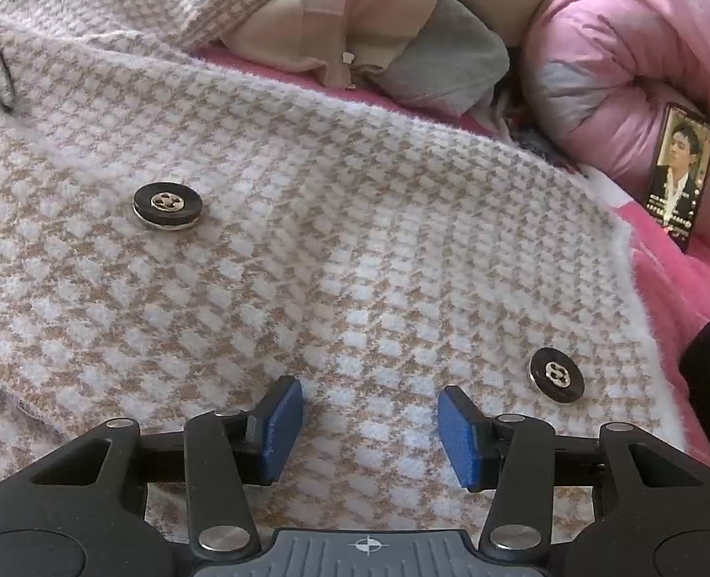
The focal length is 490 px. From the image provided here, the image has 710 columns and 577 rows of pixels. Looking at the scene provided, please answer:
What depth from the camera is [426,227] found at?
0.742ft

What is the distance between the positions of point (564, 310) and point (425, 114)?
0.236 m

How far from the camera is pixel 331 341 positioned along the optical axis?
0.162m

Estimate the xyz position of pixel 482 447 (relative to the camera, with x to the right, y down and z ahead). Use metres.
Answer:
(0.027, 0.034, 0.100)

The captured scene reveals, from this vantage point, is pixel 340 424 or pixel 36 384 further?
pixel 340 424

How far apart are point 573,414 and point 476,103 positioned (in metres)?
0.343

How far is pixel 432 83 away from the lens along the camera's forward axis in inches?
14.99

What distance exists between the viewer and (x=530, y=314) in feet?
0.666

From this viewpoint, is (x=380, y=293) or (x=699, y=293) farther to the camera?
(x=699, y=293)

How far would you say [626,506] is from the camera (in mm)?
63

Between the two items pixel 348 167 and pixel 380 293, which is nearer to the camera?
pixel 380 293

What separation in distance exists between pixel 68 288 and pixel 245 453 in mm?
77

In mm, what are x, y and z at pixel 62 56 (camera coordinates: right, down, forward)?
(-152, -118, 200)

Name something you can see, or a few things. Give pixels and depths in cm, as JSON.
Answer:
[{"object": "houndstooth coat", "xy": [170, 275], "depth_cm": 14.6}, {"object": "phone", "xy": [679, 172], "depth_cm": 42.1}]

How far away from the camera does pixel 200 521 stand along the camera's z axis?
0.066 metres

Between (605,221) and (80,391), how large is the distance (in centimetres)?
31.1

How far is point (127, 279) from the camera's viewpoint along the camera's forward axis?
0.451ft

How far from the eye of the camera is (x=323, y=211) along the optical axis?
0.208 metres
